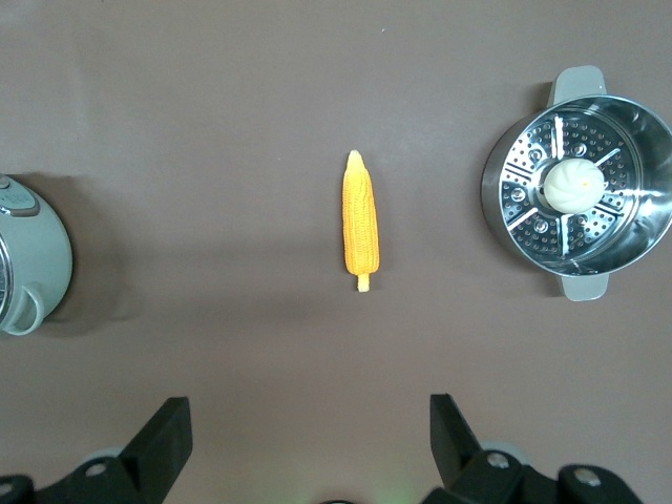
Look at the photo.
real length of the corn: 8.2 in.
breadth of the corn: 1.8 in.
measured depth of the pot seen at <36, 252>: 21.8 in.
